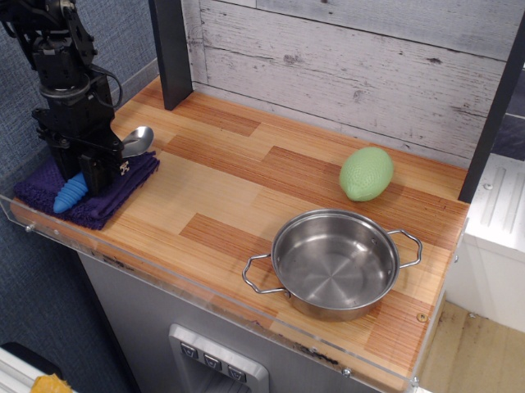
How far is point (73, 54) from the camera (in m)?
0.385
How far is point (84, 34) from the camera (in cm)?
38.7
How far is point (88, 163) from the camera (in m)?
0.431
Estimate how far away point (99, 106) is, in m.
0.429
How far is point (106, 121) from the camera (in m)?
0.443
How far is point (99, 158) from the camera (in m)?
0.430
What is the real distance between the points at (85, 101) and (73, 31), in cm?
6.5
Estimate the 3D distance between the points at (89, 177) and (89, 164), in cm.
1.8
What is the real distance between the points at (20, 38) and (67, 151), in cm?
11.8
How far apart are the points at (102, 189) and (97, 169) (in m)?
0.028
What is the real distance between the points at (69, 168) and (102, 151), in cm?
5.9
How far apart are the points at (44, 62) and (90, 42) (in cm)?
4.4
